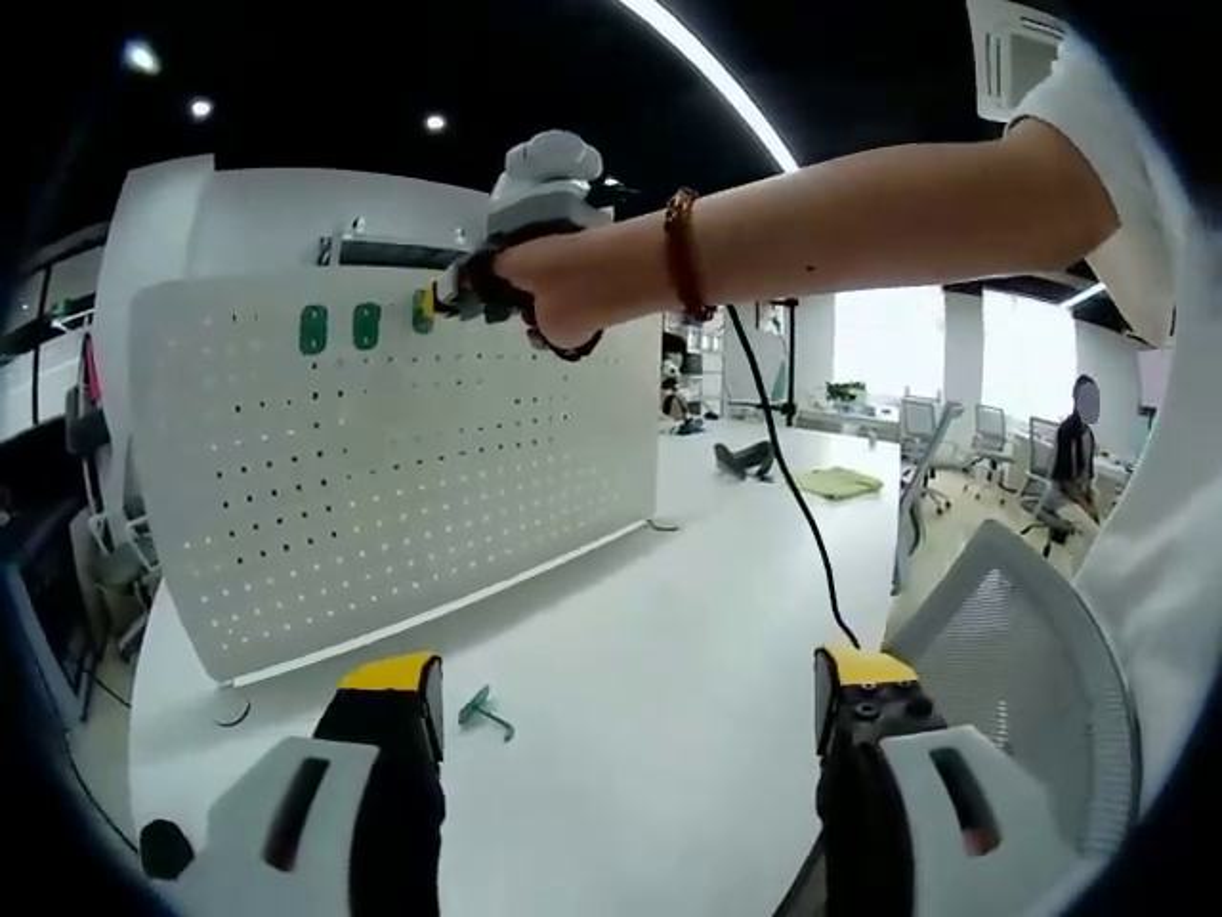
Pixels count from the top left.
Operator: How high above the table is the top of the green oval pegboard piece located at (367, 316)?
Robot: The top of the green oval pegboard piece located at (367, 316) is 328 millimeters above the table.
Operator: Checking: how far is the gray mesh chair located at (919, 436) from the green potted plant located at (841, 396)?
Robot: A straight line from the gray mesh chair located at (919, 436) to the green potted plant located at (841, 396) would be 934 millimeters long.
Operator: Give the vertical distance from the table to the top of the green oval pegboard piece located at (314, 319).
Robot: Measured up from the table, the highest point of the green oval pegboard piece located at (314, 319) is at 330 millimeters.
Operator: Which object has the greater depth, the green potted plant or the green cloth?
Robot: Between the green cloth and the green potted plant, the one that lies farther from the camera is the green potted plant.
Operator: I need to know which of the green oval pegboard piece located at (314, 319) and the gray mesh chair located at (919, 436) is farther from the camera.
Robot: In terms of distance to the camera, between the green oval pegboard piece located at (314, 319) and the gray mesh chair located at (919, 436) the larger belongs to the gray mesh chair.
